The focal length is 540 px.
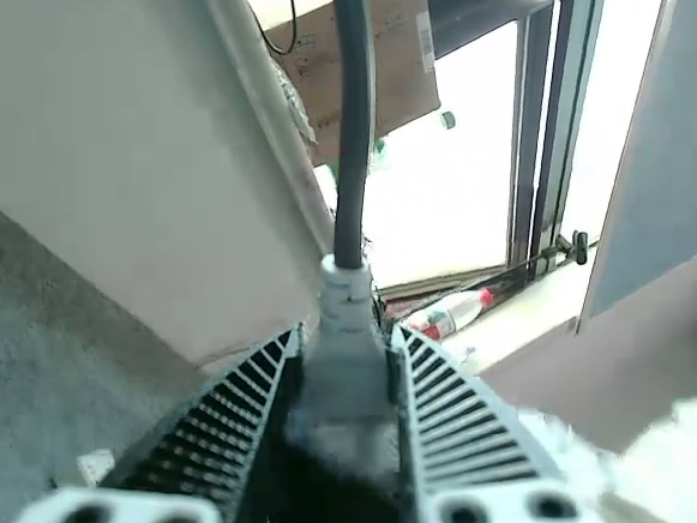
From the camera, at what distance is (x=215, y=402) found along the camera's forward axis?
0.332ft

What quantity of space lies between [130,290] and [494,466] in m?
0.590

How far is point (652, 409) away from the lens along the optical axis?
1.761 meters

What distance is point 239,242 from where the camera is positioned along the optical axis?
626mm

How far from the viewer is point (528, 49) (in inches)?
43.45

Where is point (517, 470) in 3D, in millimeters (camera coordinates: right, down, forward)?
(26, 33, 85)

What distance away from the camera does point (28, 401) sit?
331mm

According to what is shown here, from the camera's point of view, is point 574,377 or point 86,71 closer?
point 86,71

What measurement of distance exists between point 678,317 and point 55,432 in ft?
6.141

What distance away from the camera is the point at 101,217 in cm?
53.0

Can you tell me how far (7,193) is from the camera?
1.492 feet

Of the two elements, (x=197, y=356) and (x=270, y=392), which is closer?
(x=270, y=392)

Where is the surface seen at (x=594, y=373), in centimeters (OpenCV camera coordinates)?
(78.8, 35.9, 174.8)

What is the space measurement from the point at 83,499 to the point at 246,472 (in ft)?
0.079

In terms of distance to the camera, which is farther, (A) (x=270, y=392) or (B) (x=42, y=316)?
(B) (x=42, y=316)

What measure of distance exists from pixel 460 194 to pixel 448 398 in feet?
4.957

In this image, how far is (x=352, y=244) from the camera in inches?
4.82

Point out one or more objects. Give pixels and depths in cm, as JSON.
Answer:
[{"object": "plug", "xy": [346, 388], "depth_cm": 12.4}]
